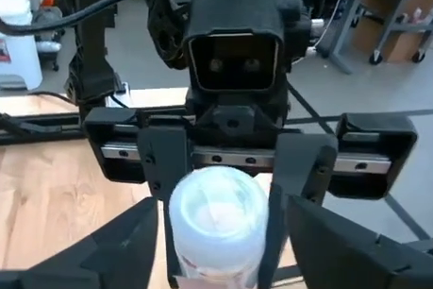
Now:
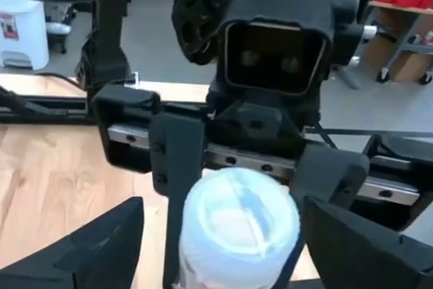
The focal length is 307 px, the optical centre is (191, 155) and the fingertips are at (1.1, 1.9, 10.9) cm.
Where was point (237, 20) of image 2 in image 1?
[196, 35]
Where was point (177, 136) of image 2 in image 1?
[163, 146]
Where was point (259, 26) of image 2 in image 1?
[218, 37]
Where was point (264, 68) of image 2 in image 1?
[230, 72]
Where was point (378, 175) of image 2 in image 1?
[355, 150]
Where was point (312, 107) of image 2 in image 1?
[281, 99]
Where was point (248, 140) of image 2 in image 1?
[228, 138]
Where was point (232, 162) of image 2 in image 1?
[218, 160]
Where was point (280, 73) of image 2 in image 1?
[246, 73]
